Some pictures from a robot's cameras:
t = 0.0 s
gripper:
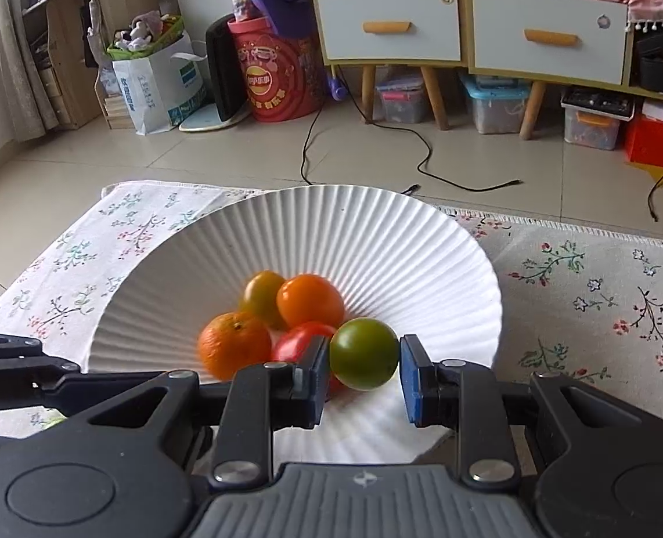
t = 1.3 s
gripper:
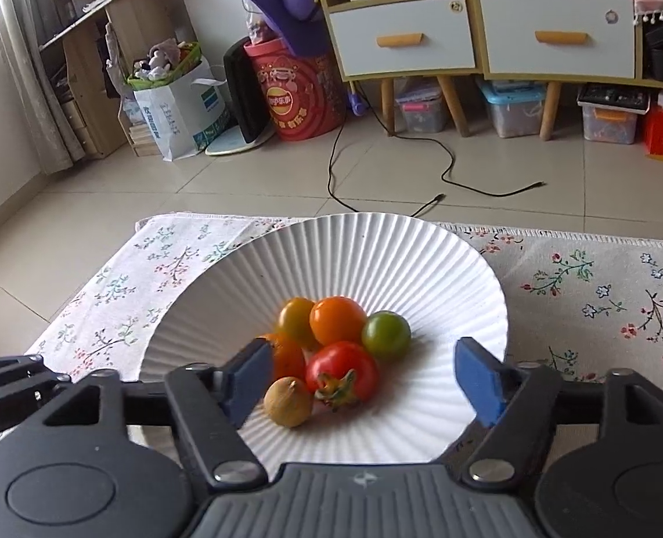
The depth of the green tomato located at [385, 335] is 8.5 inches.
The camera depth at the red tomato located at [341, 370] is 8.0 inches.
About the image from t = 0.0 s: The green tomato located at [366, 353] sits 5.3 inches from the camera.
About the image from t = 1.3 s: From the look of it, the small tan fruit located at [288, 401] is 8.0 inches from the camera.
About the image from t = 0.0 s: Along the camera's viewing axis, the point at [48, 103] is 66.3 inches out.
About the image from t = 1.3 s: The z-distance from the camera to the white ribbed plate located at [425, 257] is 10.1 inches.
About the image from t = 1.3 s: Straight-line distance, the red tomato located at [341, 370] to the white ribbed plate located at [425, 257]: 3.6 inches.
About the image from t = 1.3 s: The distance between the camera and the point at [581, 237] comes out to 10.3 inches.
